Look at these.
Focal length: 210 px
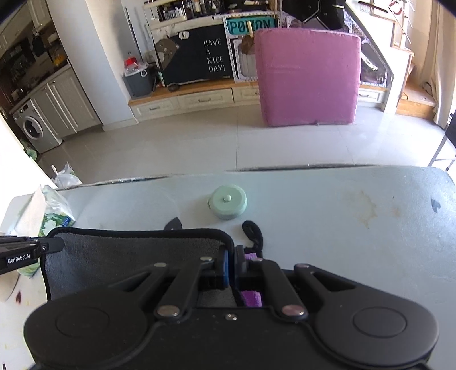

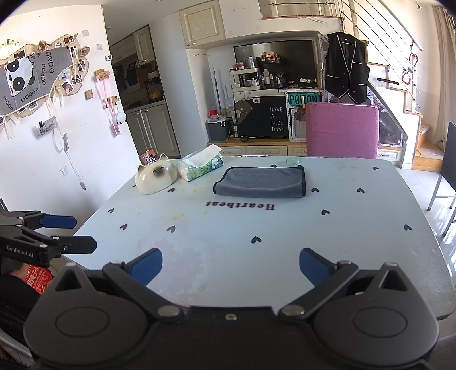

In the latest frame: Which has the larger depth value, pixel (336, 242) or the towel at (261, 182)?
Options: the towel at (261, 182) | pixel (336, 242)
the towel at (261, 182)
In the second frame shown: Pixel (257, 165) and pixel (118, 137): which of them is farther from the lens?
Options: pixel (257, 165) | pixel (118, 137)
pixel (118, 137)
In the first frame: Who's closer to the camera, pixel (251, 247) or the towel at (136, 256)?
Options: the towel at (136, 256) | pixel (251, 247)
the towel at (136, 256)
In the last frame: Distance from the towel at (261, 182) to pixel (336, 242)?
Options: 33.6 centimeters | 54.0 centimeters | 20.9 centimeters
33.6 centimeters
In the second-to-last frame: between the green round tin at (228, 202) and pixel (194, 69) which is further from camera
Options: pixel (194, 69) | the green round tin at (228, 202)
pixel (194, 69)
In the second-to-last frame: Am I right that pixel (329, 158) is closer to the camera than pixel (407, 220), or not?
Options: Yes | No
No
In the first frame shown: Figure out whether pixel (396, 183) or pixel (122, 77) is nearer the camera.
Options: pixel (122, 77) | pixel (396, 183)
pixel (396, 183)
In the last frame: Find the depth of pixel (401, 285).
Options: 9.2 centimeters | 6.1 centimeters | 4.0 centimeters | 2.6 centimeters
6.1 centimeters
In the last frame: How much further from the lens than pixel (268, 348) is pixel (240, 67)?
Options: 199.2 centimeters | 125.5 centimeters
199.2 centimeters
